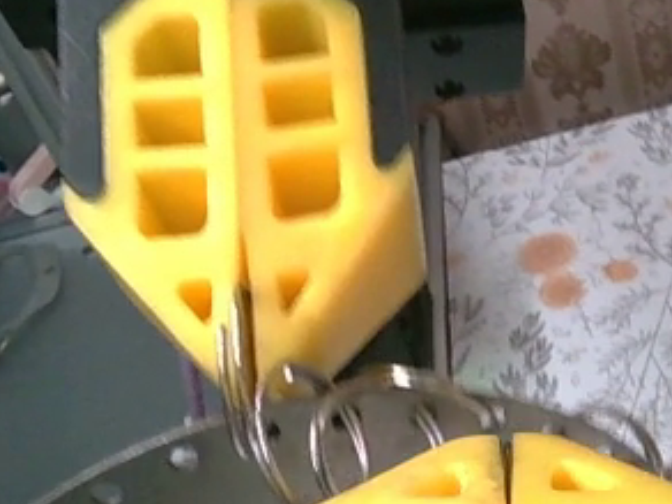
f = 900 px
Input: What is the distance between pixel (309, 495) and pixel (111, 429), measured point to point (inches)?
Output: Roughly 19.7in
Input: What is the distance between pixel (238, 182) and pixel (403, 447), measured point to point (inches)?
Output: Roughly 1.7in
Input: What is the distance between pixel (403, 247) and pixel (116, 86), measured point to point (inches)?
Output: Roughly 1.9in
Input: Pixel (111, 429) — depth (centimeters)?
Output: Roughly 60.3cm
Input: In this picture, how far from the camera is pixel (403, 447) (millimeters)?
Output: Roughly 124mm
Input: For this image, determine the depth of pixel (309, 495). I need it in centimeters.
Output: Roughly 12.7cm
